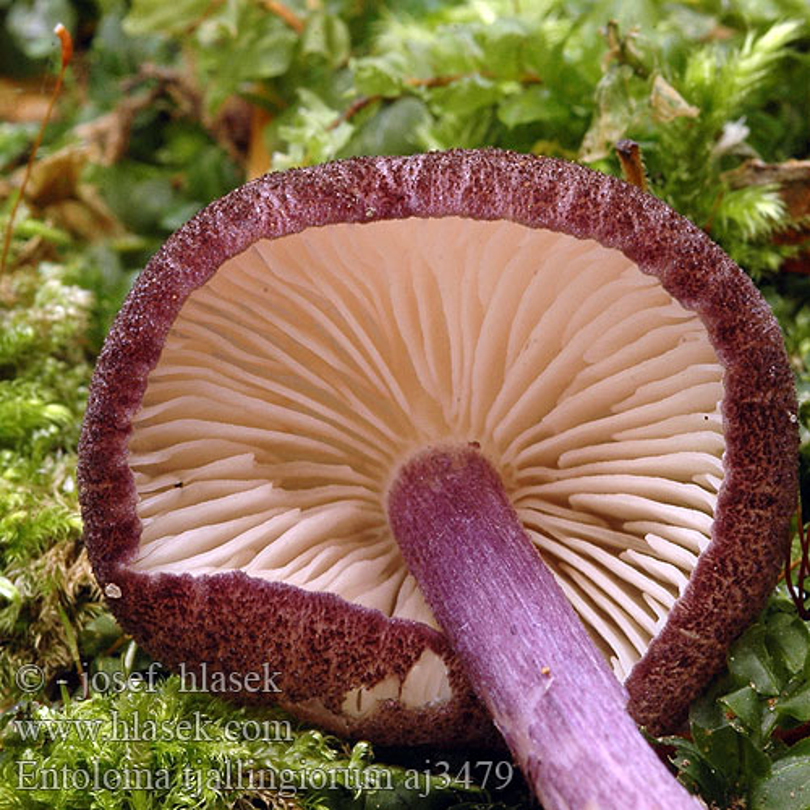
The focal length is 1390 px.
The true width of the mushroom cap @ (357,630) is 0.037 meters.
